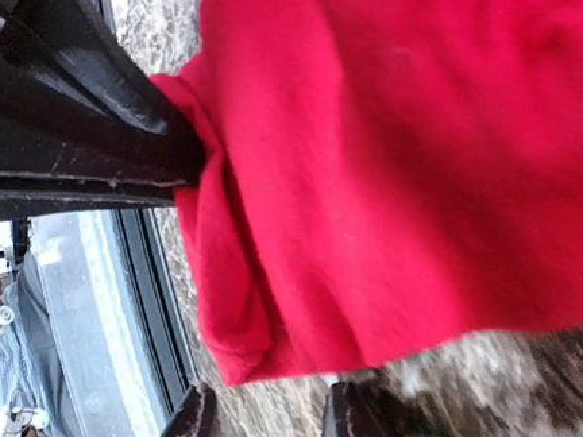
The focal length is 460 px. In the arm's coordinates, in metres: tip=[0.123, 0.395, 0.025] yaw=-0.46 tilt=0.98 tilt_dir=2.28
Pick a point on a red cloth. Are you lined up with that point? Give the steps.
Red cloth: at (452, 115)
Spot straight below the gripper: (320, 389)
Error right in the picture ≈ 0.022 m
Error up in the picture ≈ 0.052 m
Picture right, in the arm's axes = (cos(yaw), sin(yaw)) = (cos(-0.46), sin(-0.46)) = (0.896, -0.444)
Picture up, in the arm's axes = (-sin(yaw), cos(yaw)) = (0.444, 0.896)
Move = error right * picture right + error up * picture up = 0.022 * (0.896, -0.444) + 0.052 * (0.444, 0.896) = (0.043, 0.037) m
Goal = tip + move = (0.123, 0.395) + (0.043, 0.037) = (0.166, 0.432) m
Distance to move = sqrt(0.043^2 + 0.037^2) = 0.057 m
Lined up (within 0.02 m)? 0.057 >= 0.02, so no
